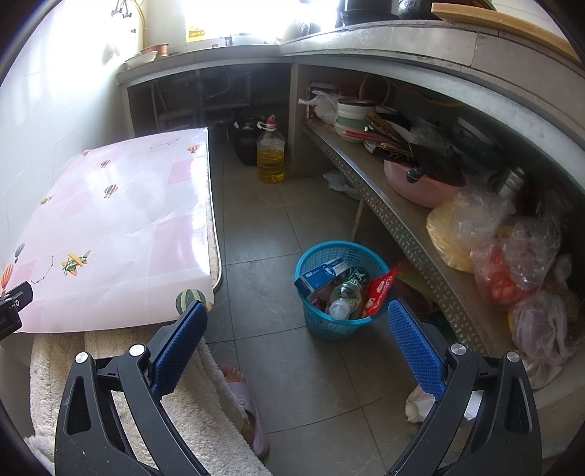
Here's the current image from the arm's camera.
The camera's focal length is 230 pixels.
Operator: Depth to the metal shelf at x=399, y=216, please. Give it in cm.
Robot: 48.0 cm
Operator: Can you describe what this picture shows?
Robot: A gripper reaches into a tiled kitchen area with a pale printed table on the left, a blue basket of packages and a bottle on the floor, and cluttered metal shelving on the right.
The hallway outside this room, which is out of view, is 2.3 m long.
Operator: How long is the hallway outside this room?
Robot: 2.3 m
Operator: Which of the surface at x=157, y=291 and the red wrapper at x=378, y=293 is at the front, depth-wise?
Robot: the surface at x=157, y=291
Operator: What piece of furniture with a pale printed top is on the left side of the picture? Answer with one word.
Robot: Table
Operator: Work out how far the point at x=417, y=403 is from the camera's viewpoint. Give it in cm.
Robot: 43.1 cm
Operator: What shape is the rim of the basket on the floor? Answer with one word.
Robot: Round
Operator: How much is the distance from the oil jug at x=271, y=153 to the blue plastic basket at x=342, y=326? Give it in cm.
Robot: 95.9 cm
